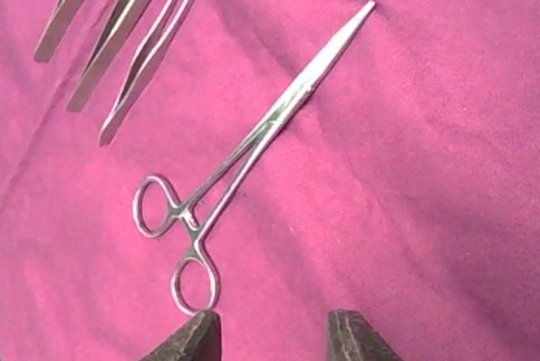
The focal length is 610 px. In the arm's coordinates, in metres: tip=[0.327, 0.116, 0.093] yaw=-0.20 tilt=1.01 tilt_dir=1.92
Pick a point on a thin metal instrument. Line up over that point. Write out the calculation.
Thin metal instrument: at (280, 113)
Where the gripper would land: (415, 289)
Gap right in the picture ≈ -0.058 m
Gap up in the picture ≈ 0.064 m
Picture right, in the arm's axes = (cos(yaw), sin(yaw)) = (cos(-0.20), sin(-0.20)) = (0.980, -0.199)
Picture up, in the arm's axes = (-sin(yaw), cos(yaw)) = (0.199, 0.980)
Move = gap right × picture right + gap up × picture up = -0.058 × (0.980, -0.199) + 0.064 × (0.199, 0.980) = (-0.044, 0.074) m
New position = tip + move = (0.327, 0.116) + (-0.044, 0.074) = (0.283, 0.190) m
Distance to move = √((-0.044)² + 0.074²) = 0.086 m
Already lined up (within 0.02 m)? 0.086 ≥ 0.02, so no
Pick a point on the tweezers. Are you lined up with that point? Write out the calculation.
Tweezers: at (150, 53)
Where the gripper would land: (415, 289)
Gap right in the picture ≈ -0.137 m
Gap up in the picture ≈ 0.100 m
Picture right, in the arm's axes = (cos(yaw), sin(yaw)) = (cos(-0.20), sin(-0.20)) = (0.980, -0.199)
Picture up, in the arm's axes = (-sin(yaw), cos(yaw)) = (0.199, 0.980)
Move = gap right × picture right + gap up × picture up = -0.137 × (0.980, -0.199) + 0.100 × (0.199, 0.980) = (-0.114, 0.125) m
New position = tip + move = (0.327, 0.116) + (-0.114, 0.125) = (0.213, 0.241) m
Distance to move = √((-0.114)² + 0.125²) = 0.169 m
Lined up (within 0.02 m)? 0.169 ≥ 0.02, so no
